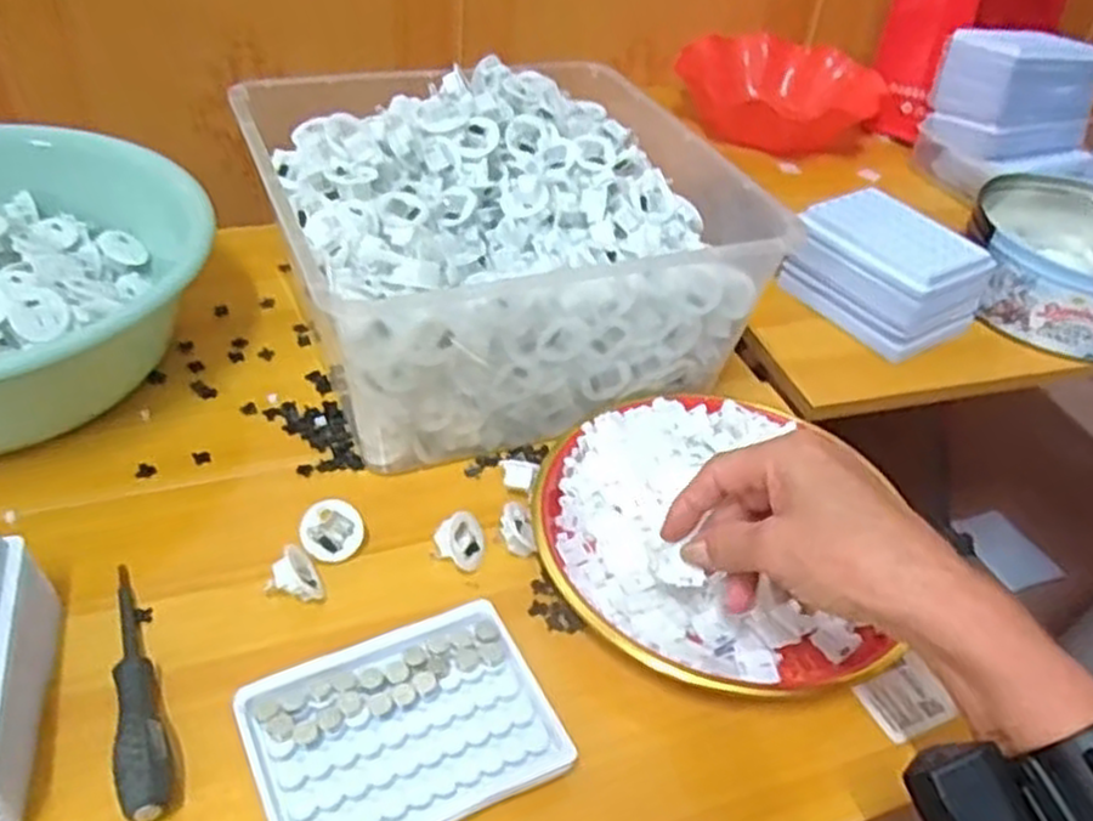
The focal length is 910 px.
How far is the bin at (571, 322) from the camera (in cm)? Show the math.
Edge pixels: (278, 225), (801, 225)
Real span ≈ 36.3 cm
Span in the image = 801 - 278 = 523 px
Depth = focal length · real span / span in the image = 910 · 36.3 / 523 = 63.2 cm
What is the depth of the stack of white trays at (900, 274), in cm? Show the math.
Edge pixels: (798, 216), (974, 315)
Real span ≈ 16.6 cm
Span in the image = √((974 - 798)² + (315 - 216)²) = 202 px
Depth = focal length · real span / span in the image = 910 · 16.6 / 202 = 74.8 cm
